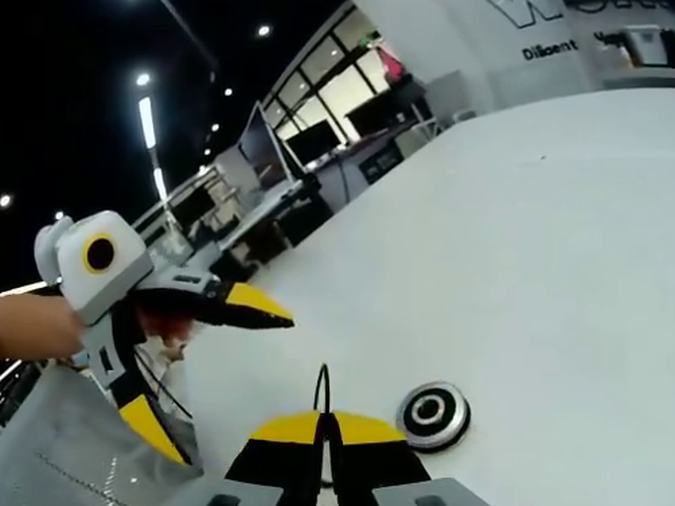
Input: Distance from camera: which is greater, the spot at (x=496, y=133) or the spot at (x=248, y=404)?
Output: The spot at (x=496, y=133)
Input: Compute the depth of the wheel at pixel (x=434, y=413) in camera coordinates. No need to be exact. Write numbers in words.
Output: One hundred thirty millimetres
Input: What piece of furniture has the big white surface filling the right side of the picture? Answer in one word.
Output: Table
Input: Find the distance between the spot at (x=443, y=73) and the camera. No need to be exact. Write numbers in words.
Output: One thousand seven hundred eighty-three millimetres
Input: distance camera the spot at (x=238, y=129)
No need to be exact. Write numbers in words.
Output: Four thousand one hundred fifty-five millimetres
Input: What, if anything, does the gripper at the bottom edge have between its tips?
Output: A thin black loop, like a cord
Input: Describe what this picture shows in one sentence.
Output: A tilted view of an office shows a white table with a round silver-and-black object on it, a yellow-tipped gripper at the bottom edge, and a similar gripper held by a person on the left.
